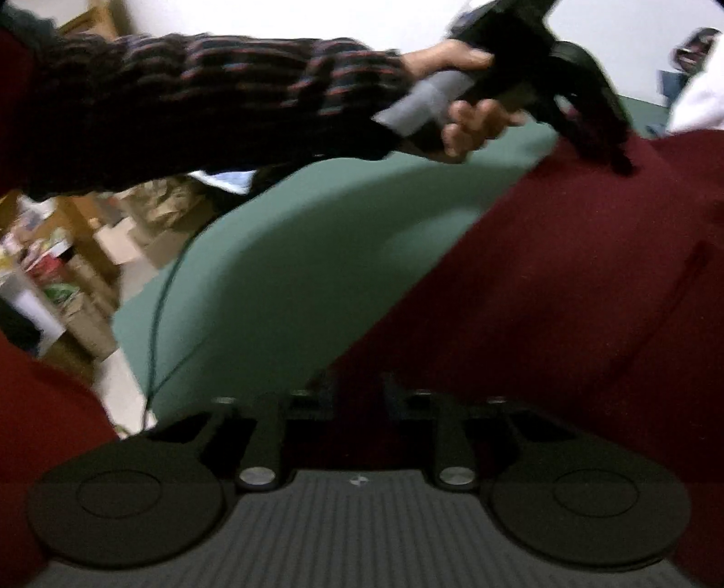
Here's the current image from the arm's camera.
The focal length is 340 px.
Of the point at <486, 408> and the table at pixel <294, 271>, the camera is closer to the point at <486, 408>.
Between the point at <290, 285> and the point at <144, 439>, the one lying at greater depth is the point at <290, 285>.
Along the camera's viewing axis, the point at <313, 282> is 0.235m out.
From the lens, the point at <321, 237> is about 0.272m away.
